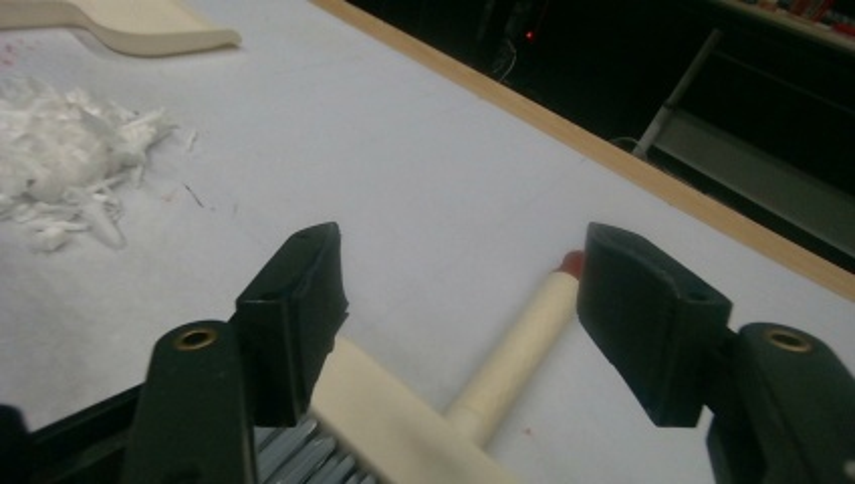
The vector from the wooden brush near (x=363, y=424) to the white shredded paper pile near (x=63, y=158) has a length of 9 in.
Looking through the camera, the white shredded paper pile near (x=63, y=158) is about 10 in away.
